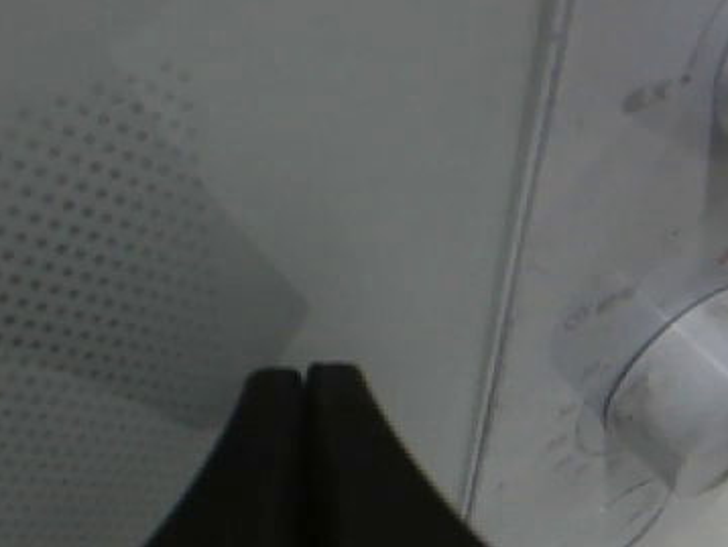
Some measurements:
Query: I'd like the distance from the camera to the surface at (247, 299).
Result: around 4.6 inches
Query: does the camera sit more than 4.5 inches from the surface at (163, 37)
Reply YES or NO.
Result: NO
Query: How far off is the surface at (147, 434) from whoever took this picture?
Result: around 4.7 inches
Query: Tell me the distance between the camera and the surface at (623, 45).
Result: around 4.9 inches
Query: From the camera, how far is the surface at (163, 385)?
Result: around 4.6 inches
